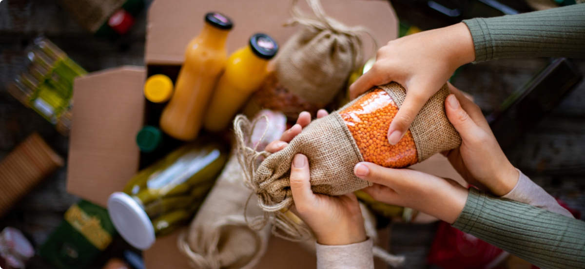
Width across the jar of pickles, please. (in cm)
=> Around 9.0 cm.
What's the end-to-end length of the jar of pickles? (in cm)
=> Around 18.3 cm.
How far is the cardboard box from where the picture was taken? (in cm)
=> Around 62.0 cm.
